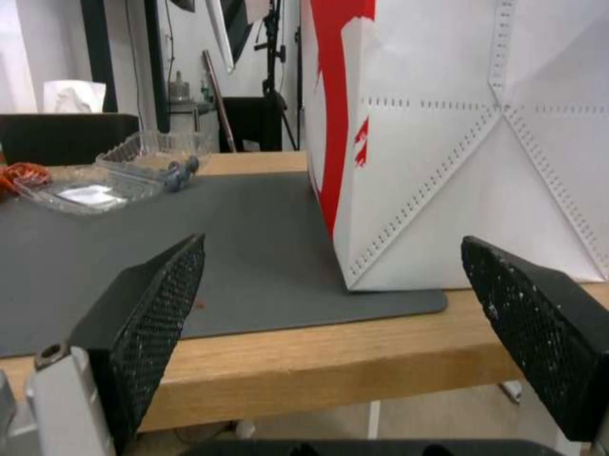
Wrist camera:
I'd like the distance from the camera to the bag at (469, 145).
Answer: 18.2 centimetres
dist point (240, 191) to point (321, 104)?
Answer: 22.2 centimetres
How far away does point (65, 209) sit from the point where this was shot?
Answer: 39.1 centimetres
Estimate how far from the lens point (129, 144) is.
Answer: 57.9 centimetres
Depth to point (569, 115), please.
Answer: 18.2 centimetres
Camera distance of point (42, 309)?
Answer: 21.2 centimetres
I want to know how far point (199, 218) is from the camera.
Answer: 35.1 centimetres
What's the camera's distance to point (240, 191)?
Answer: 44.8 centimetres
